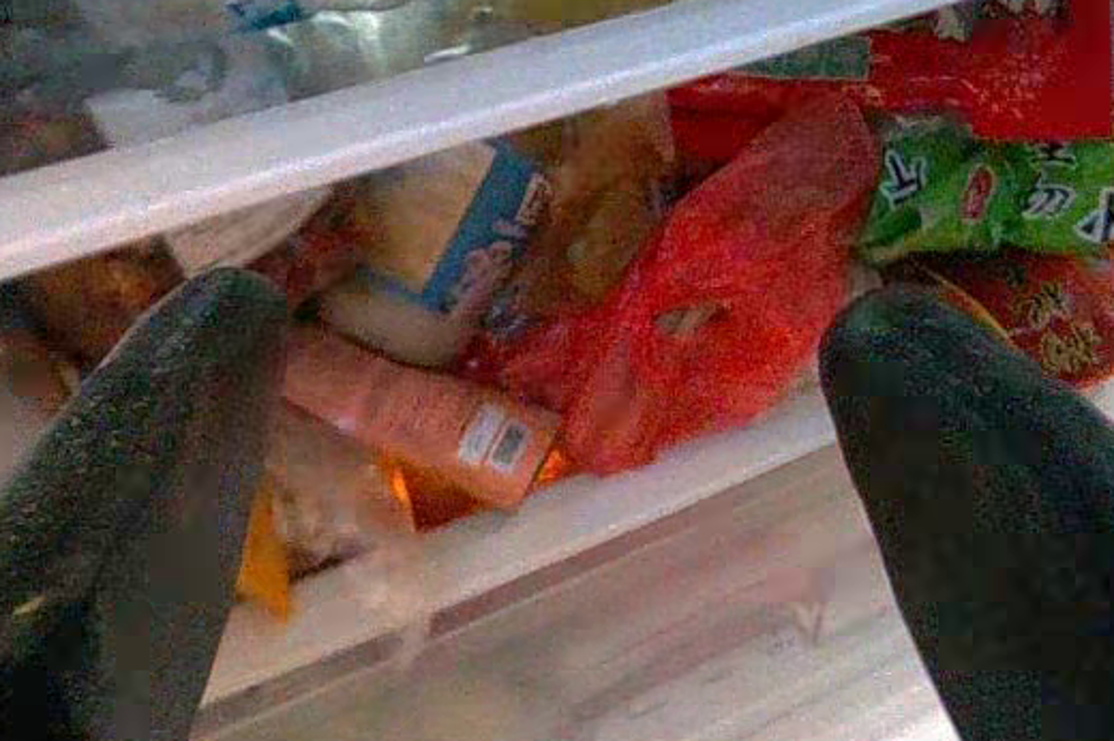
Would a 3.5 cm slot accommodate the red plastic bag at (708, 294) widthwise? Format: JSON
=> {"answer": false}
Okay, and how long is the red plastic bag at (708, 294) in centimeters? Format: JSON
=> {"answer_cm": 17.3}
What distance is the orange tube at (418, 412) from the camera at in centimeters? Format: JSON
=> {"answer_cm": 36.3}
